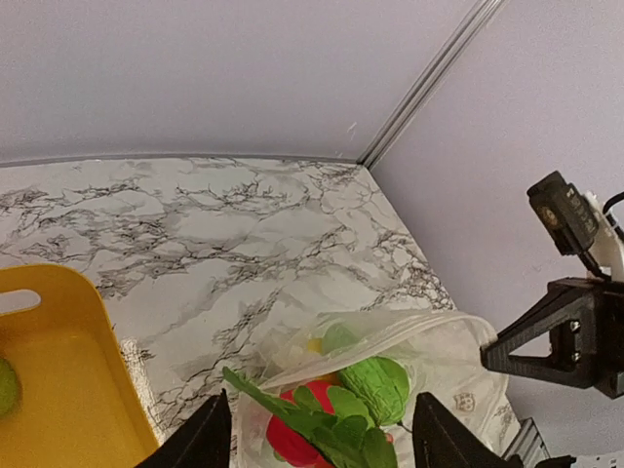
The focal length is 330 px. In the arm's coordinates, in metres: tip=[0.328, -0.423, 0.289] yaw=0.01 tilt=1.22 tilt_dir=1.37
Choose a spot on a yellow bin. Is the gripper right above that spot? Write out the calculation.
Yellow bin: pixel (79, 416)
Where the gripper would land: (192, 452)
Offset right in the picture ≈ -0.122 m
Offset up in the picture ≈ 0.007 m
Picture right, in the arm's axes = (cos(yaw), sin(yaw)) = (cos(0.01), sin(0.01)) = (1.000, 0.010)
Picture up, in the arm's axes = (-sin(yaw), cos(yaw)) = (-0.010, 1.000)
Move = offset right × picture right + offset up × picture up = -0.122 × (1.000, 0.010) + 0.007 × (-0.010, 1.000) = (-0.122, 0.006) m
New position = tip + move = (0.328, -0.423) + (-0.122, 0.006) = (0.206, -0.417) m
Length of the move = √((-0.122)² + 0.006²) = 0.122 m
Lined up (within 0.02 m)? 0.122 ≥ 0.02, so no
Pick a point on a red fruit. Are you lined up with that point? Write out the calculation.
Red fruit: pixel (287, 443)
Where the gripper would land: (192, 452)
Offset right in the picture ≈ 0.055 m
Offset up in the picture ≈ 0.009 m
Picture right, in the arm's axes = (cos(yaw), sin(yaw)) = (cos(0.01), sin(0.01)) = (1.000, 0.010)
Picture up, in the arm's axes = (-sin(yaw), cos(yaw)) = (-0.010, 1.000)
Move = offset right × picture right + offset up × picture up = 0.055 × (1.000, 0.010) + 0.009 × (-0.010, 1.000) = (0.055, 0.010) m
New position = tip + move = (0.328, -0.423) + (0.055, 0.010) = (0.383, -0.413) m
Length of the move = √(0.055² + 0.010²) = 0.056 m
Lined up (within 0.02 m)? 0.056 ≥ 0.02, so no
